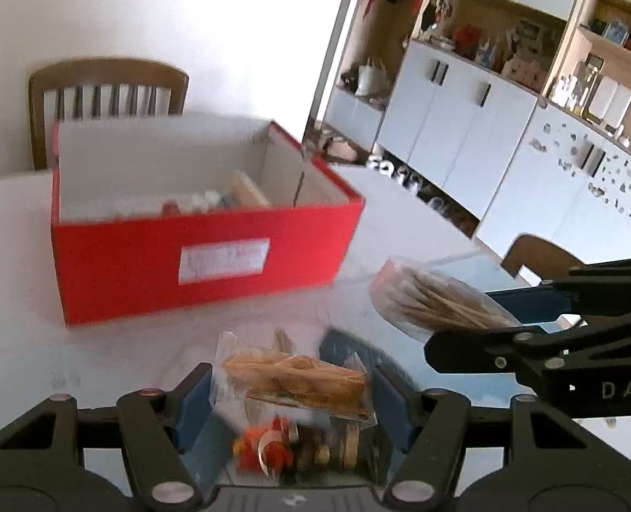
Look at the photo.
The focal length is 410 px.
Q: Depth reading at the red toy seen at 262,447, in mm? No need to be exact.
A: 253 millimetres.
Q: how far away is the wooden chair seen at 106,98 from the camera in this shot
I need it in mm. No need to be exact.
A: 990 millimetres.
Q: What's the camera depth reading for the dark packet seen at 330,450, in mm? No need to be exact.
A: 250 millimetres.
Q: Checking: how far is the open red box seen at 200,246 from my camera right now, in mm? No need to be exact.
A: 316 millimetres.
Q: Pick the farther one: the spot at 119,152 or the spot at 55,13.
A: The spot at 55,13.
